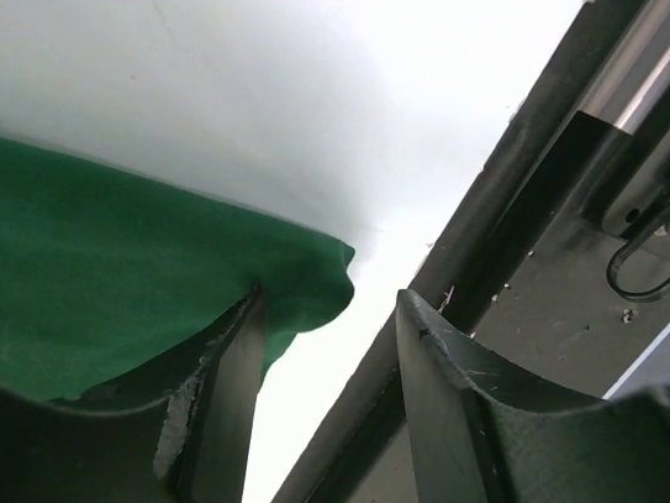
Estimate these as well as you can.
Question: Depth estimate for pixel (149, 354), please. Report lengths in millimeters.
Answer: About 162 millimeters.

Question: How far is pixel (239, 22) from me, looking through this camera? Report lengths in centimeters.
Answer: Depth: 11.9 centimeters.

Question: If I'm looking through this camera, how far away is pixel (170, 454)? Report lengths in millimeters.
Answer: 67 millimeters or so.

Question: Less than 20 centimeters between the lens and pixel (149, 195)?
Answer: yes

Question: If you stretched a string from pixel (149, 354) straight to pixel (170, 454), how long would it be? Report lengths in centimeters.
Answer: About 10.3 centimeters.

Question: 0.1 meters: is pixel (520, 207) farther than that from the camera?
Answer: yes

